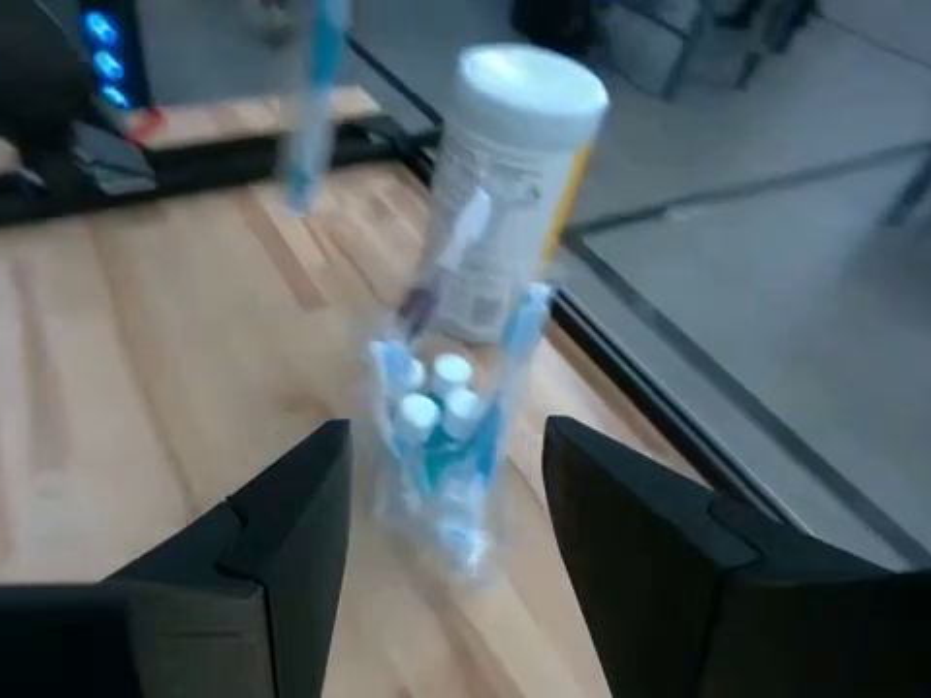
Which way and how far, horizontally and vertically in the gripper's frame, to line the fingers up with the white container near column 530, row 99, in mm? You'd move 74 millimeters to the right and 61 millimeters up.
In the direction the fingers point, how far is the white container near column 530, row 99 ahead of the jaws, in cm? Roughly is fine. It's 35 centimeters.
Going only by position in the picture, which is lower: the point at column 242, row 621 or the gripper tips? In the picture, the point at column 242, row 621 appears lower than the gripper tips.
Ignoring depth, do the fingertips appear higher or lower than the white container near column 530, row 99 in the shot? The fingertips are lower in the shot.
